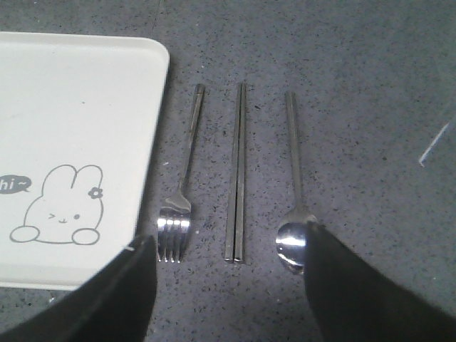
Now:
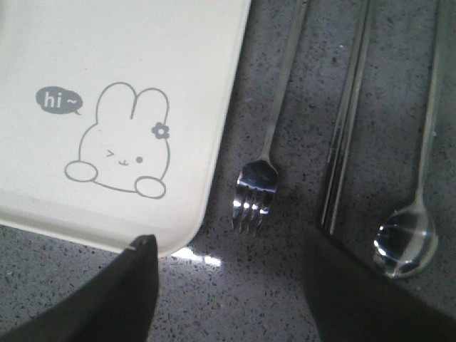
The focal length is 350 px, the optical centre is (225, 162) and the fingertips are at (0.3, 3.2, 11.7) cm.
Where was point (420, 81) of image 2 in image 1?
[285, 137]
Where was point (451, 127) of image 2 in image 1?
[313, 160]
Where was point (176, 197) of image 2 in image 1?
[108, 240]
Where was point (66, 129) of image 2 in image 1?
[15, 204]
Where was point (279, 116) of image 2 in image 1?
[189, 168]
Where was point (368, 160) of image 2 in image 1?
[260, 190]
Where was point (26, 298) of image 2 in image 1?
out of view
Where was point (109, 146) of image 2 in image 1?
[51, 210]
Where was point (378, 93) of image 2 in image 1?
[258, 147]
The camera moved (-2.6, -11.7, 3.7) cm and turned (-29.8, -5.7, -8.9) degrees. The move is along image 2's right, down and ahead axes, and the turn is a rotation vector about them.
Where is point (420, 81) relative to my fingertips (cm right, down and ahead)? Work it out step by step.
Same point in image 1: (285, 137)
Lens distortion: small
Corrected for the turn = (285, 137) rotated by (29.8, 5.7, 8.9) degrees = (358, -60)
Shift in y = -60 - 81 = -141 px
Pixels from centre = -60 - 162 = -222 px
Depth = (focal length * move down - pixels from centre * move ahead) / shift = (350 * (-11.7) - (-222) * 3.7) / (-141) = (-4095 - (-821.4)) / (-141) = -3273.6 / (-141) = 23.2 cm
Right of the camera = (x - centre x) * depth / focal length = (420 - 225) * 23.2 / 350 = 12.9 cm
Down from the camera = (y - centre y) * depth / focal length = (81 - 162) * 23.2 / 350 = -5.4 cm
Offset = (right, down, depth) - fingertips = (12.9, -5.4, 23.2) - (0.3, 3.2, 11.7) = (12.6, -8.6, 11.5) cm
Would the fingertips close on that exact spot? no
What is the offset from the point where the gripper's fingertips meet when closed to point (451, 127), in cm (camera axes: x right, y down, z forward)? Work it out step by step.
Same point in image 1: (313, 160)
Lens distortion: small
Corrected for the turn = (313, 160) rotated by (29.8, 5.7, 8.9) degrees = (383, -23)
Shift in y = -23 - 127 = -150 px
Pixels from centre = -23 - 162 = -185 px
Depth = (focal length * move down - pixels from centre * move ahead) / shift = (350 * (-11.7) - (-185) * 3.7) / (-150) = (-4095 - (-684.5)) / (-150) = -3410.5 / (-150) = 22.7 cm
Right of the camera ≈ 14.5 cm
Down from the camera ≈ -2.3 cm
Offset = (right, down, depth) - fingertips = (14.5, -2.3, 22.7) - (0.3, 3.2, 11.7) = (14.2, -5.5, 11.0) cm
Would the fingertips close on that exact spot? no
